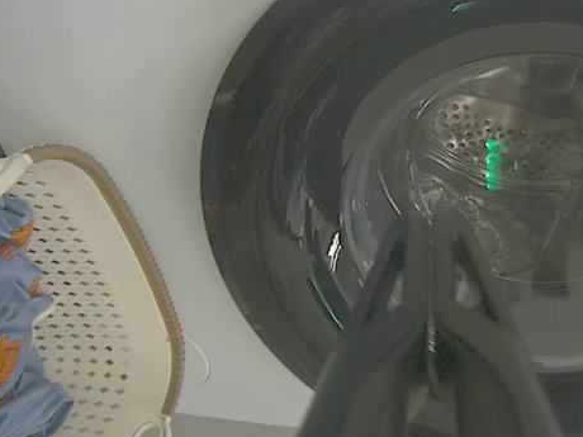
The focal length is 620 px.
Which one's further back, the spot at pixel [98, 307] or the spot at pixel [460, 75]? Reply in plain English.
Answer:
The spot at pixel [98, 307] is more distant.
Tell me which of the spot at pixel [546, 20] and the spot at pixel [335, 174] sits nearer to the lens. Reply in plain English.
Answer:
The closer one is the spot at pixel [546, 20].
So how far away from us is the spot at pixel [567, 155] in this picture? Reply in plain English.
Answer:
Maybe 44.1 cm.
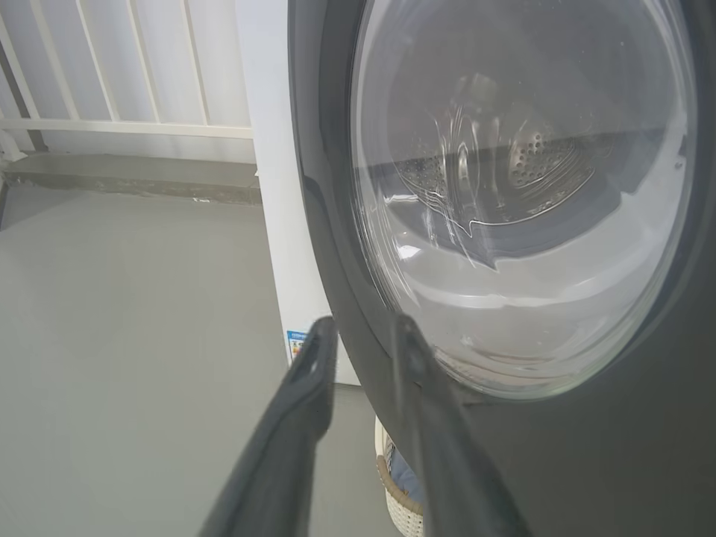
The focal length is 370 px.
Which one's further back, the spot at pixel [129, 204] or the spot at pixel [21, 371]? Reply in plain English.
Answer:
The spot at pixel [129, 204] is more distant.
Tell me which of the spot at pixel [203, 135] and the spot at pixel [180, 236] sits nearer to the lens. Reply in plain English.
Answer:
The closer one is the spot at pixel [180, 236].
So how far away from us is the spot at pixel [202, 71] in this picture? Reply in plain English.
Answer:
Maybe 114.6 cm.
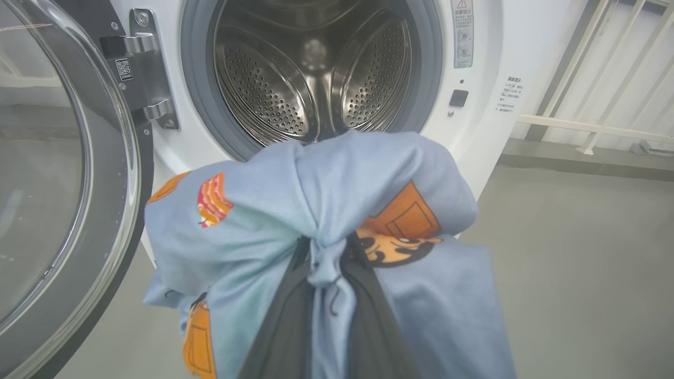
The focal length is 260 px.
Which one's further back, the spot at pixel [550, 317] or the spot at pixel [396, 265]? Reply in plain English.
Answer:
The spot at pixel [550, 317] is more distant.
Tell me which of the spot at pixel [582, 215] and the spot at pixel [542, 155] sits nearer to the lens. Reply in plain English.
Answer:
The closer one is the spot at pixel [582, 215].
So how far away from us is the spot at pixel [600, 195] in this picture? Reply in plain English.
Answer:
Maybe 111.4 cm.
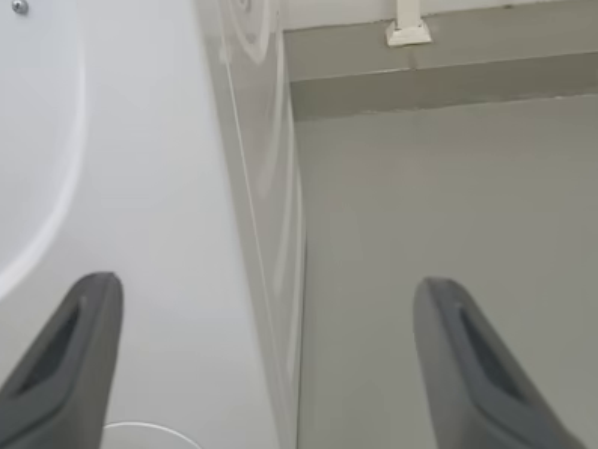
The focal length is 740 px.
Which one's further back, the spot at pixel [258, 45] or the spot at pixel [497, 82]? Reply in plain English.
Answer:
The spot at pixel [497, 82] is more distant.
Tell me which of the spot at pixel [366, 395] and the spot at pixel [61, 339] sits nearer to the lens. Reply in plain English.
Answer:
The closer one is the spot at pixel [61, 339].
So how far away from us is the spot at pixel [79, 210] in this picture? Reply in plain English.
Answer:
Maybe 41.6 cm.
